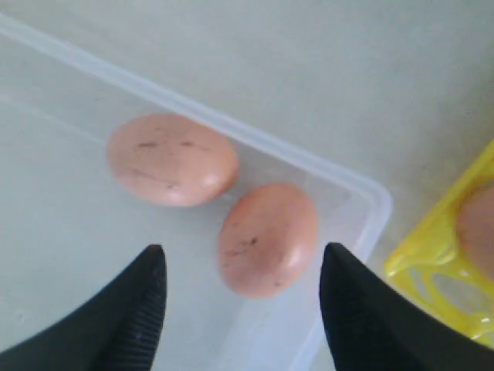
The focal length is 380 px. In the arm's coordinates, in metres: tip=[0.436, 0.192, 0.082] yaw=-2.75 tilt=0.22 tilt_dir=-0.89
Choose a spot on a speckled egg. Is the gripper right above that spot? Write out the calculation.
Speckled egg: pixel (268, 239)
Where the gripper would land: (248, 231)
Error right in the image: about 0.008 m
Error up in the image: about -0.002 m
Image right, in the arm's axes = (cos(yaw), sin(yaw)) = (cos(-2.75), sin(-2.75)) = (-0.924, -0.382)
Image up, in the arm's axes = (-sin(yaw), cos(yaw)) = (0.382, -0.924)
Move = error right * image right + error up * image up = 0.008 * (-0.924, -0.382) + (-0.002) * (0.382, -0.924) = (-0.008, -0.001) m
New position = tip + move = (0.436, 0.192) + (-0.008, -0.001) = (0.428, 0.191) m
Distance to move = sqrt((-0.008)^2 + (-0.001)^2) = 0.008 m
Lined up (within 0.02 m)? 0.008 < 0.02, so yes
